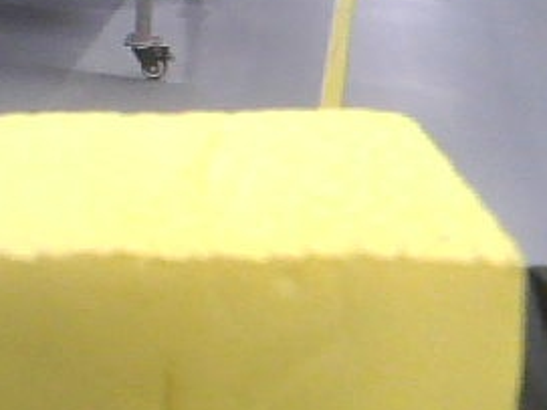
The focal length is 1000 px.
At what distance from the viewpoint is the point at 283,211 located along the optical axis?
0.261ft

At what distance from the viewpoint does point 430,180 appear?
3.51 inches

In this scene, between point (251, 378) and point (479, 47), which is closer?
point (251, 378)

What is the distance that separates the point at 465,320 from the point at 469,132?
234.1 centimetres

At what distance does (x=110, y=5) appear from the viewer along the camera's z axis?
9.728 ft

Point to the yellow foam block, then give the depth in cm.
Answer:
(188, 400), 7.6 cm

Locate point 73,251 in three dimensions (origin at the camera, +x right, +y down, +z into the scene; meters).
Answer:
(-0.014, 0.003, 0.072)

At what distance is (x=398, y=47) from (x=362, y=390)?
277.7cm

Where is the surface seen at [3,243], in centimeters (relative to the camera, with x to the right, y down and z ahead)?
(-2.0, 0.3, 7.3)

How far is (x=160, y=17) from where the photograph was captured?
290.6cm

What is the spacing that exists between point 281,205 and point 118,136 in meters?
0.021

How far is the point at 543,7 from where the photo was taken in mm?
3164

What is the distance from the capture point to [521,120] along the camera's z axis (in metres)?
2.446

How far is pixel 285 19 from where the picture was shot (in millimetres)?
2928

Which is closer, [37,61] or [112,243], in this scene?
[112,243]

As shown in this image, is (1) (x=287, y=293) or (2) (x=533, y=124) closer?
(1) (x=287, y=293)

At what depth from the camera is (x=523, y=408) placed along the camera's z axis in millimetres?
102

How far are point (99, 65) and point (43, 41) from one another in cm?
23.4
